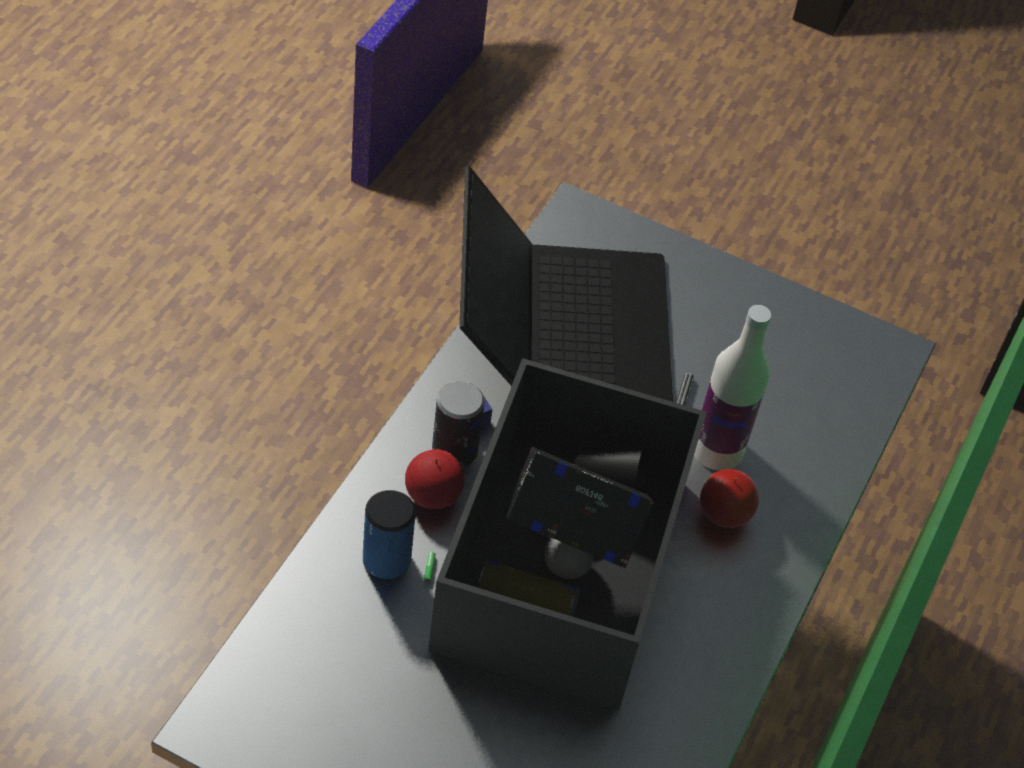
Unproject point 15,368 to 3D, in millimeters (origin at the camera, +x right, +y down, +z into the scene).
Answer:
(-938, -29, 3426)

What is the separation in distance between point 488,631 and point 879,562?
1264 mm

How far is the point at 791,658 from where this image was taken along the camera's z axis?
3.190 m

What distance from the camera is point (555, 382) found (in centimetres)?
247.7

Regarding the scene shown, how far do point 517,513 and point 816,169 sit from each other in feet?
6.153

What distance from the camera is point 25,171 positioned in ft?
12.292

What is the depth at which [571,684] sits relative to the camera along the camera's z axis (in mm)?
2326

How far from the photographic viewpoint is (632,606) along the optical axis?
2.437 metres

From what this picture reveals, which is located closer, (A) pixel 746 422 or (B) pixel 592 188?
(A) pixel 746 422

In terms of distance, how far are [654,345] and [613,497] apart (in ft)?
1.416

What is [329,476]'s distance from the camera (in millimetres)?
3340

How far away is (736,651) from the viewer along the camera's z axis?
2412 millimetres

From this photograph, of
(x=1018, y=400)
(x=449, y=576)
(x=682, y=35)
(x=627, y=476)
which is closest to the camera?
(x=449, y=576)

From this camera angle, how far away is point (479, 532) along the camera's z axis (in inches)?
97.95

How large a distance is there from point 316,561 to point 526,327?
502mm

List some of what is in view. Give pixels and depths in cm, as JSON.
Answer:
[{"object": "box", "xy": [578, 507], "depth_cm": 234.4}, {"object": "can", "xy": [388, 534], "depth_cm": 234.2}]

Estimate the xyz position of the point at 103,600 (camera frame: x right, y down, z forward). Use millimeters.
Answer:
(-705, 374, 3132)

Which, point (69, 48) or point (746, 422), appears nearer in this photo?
point (746, 422)
